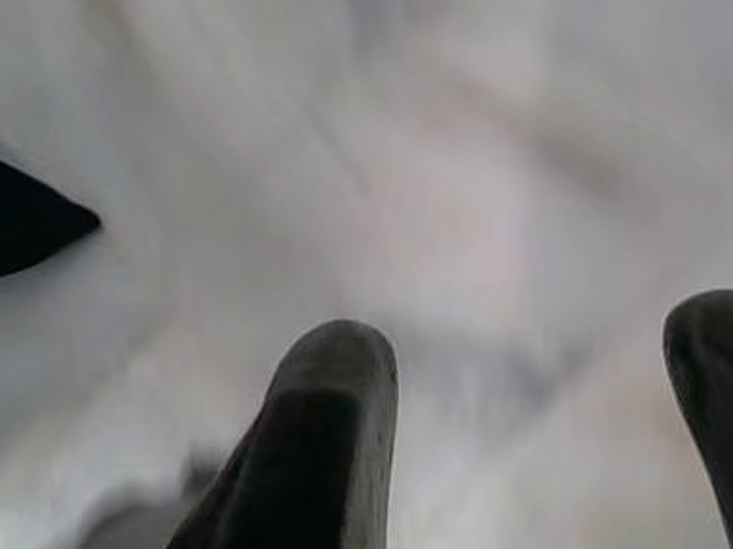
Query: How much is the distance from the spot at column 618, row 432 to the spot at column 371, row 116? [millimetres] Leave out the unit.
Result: 355
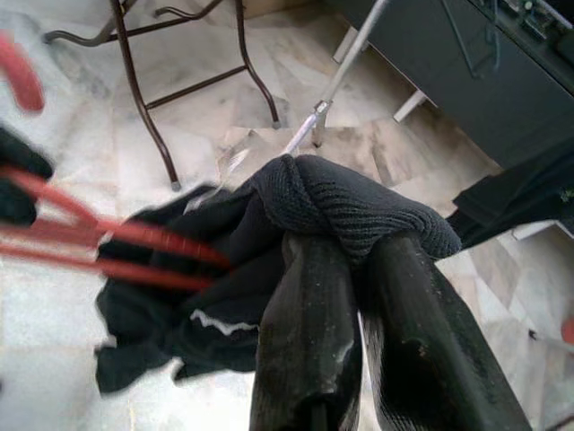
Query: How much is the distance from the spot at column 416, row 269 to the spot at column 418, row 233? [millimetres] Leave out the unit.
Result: 14
